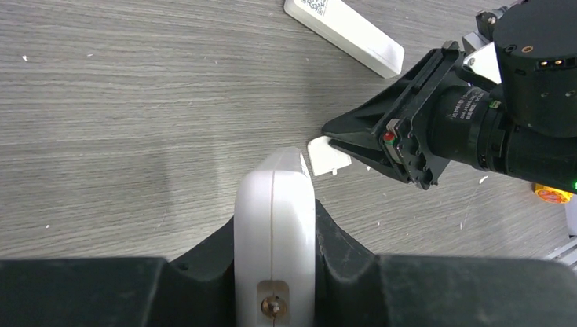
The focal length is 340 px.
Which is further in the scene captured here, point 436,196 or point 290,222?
point 436,196

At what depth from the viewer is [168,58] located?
10.32 inches

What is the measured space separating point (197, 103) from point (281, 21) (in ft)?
0.40

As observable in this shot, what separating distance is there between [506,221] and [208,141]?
484mm

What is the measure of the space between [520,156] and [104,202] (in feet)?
0.89

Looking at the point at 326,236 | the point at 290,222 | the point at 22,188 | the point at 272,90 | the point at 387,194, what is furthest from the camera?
the point at 387,194

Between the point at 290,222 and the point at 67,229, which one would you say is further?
the point at 67,229

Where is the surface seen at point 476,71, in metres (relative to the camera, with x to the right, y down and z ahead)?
(0.165, -0.080, 0.295)

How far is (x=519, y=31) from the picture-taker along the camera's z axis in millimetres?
161

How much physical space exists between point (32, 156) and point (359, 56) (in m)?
0.30

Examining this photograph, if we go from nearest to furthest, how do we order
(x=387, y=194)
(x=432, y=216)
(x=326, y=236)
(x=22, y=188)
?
(x=326, y=236)
(x=22, y=188)
(x=387, y=194)
(x=432, y=216)

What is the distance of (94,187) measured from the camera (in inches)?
8.98

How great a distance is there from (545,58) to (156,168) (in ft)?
0.79

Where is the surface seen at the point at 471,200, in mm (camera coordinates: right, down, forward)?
(256, 52, 472)

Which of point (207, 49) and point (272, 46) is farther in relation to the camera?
point (272, 46)

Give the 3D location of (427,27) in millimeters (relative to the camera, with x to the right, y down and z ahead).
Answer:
(185, -181, 449)

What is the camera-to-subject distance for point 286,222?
0.07m

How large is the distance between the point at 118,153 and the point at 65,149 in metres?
0.03

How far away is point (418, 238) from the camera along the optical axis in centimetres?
40.4

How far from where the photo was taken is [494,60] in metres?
0.29

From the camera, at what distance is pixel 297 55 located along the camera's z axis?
1.082 feet

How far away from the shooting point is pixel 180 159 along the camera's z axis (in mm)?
261

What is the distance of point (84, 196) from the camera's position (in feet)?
0.74
